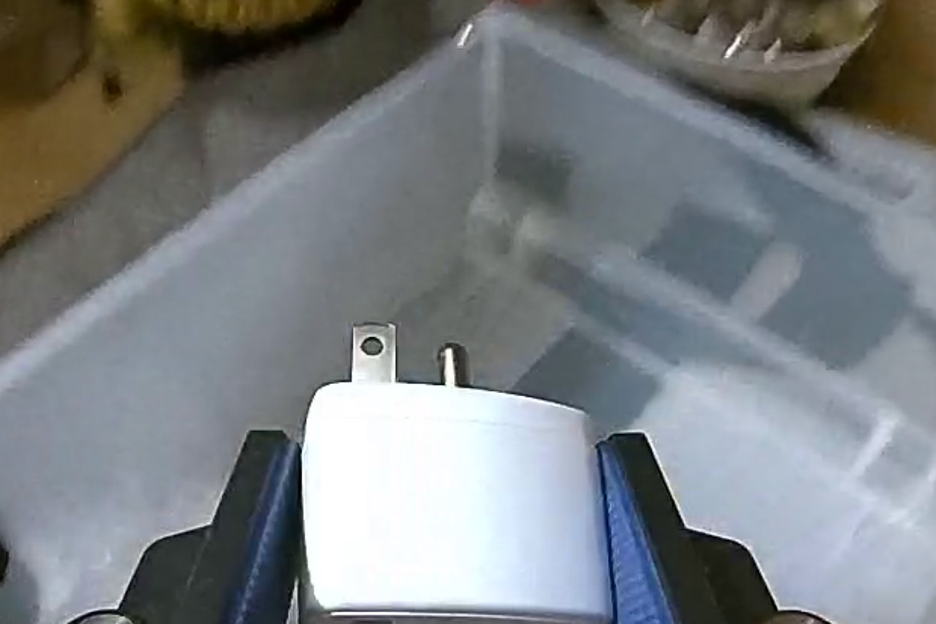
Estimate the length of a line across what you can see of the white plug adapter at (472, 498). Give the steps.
Physical span ≈ 3.5 cm
Endpoints: (302, 500), (600, 497)
Apparent span = √((600 − 302)² + (500 − 497)²) = 298 px
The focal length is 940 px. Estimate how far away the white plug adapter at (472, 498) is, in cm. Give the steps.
Distance from the camera = focal length × physical span ÷ apparent span = 940 × 3.5 ÷ 298 = 11.0 cm
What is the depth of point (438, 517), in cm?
10.1
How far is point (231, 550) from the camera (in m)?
0.09
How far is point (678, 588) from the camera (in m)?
0.09
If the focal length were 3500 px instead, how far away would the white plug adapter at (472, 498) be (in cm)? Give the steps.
Distance from the camera = focal length × physical span ÷ apparent span = 3500 × 3.5 ÷ 298 = 41.1 cm
